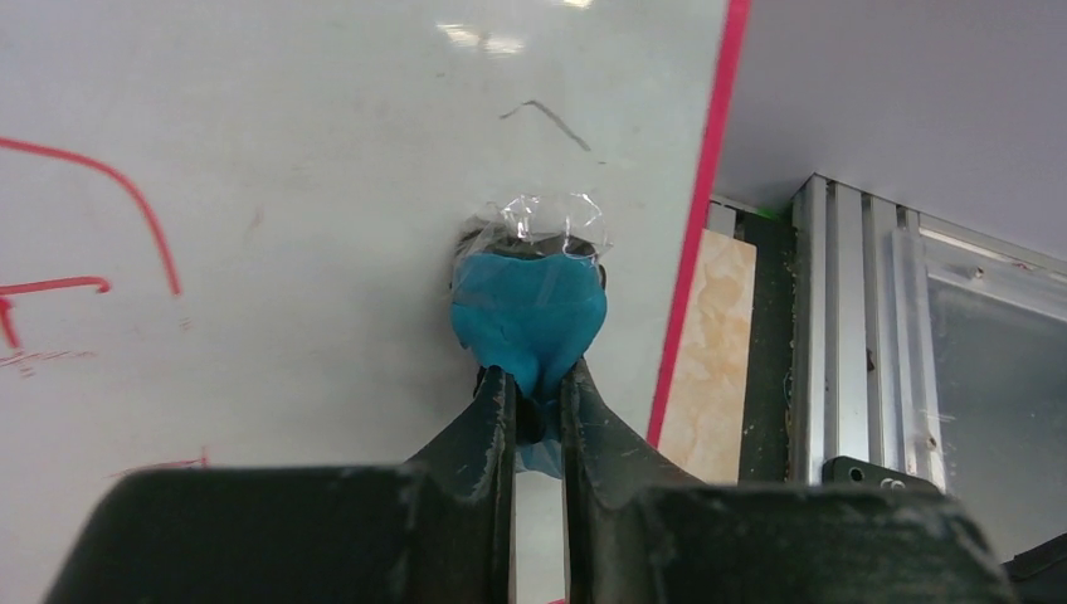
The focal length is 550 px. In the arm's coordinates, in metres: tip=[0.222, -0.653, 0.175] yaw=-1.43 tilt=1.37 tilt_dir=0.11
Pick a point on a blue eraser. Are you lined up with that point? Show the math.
Blue eraser: pixel (529, 305)
Going straight down, the gripper lands at: (542, 372)
Error right in the picture ≈ -0.008 m
Error up in the picture ≈ 0.002 m
Picture right, in the arm's axes = (cos(yaw), sin(yaw)) = (cos(-1.43), sin(-1.43)) = (0.140, -0.990)
Picture up, in the arm's axes = (-sin(yaw), cos(yaw)) = (0.990, 0.140)
Move = error right · picture right + error up · picture up = -0.008 · (0.140, -0.990) + 0.002 · (0.990, 0.140) = (0.001, 0.008) m
Goal = tip + move = (0.222, -0.653) + (0.001, 0.008) = (0.223, -0.645) m
Length of the move = √(0.001² + 0.008²) = 0.008 m
Lined up (within 0.02 m)? 0.008 < 0.02, so yes
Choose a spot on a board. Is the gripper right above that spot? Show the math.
Board: pixel (315, 151)
Going straight down, the gripper lands at: (542, 372)
Error right in the picture ≈ -0.061 m
Error up in the picture ≈ 0.040 m
Picture right, in the arm's axes = (cos(yaw), sin(yaw)) = (cos(-1.43), sin(-1.43)) = (0.140, -0.990)
Picture up, in the arm's axes = (-sin(yaw), cos(yaw)) = (0.990, 0.140)
Move = error right · picture right + error up · picture up = -0.061 · (0.140, -0.990) + 0.040 · (0.990, 0.140) = (0.031, 0.066) m
Goal = tip + move = (0.222, -0.653) + (0.031, 0.066) = (0.253, -0.587) m
Length of the move = √(0.031² + 0.066²) = 0.073 m
Lined up (within 0.02 m)? 0.073 ≥ 0.02, so no
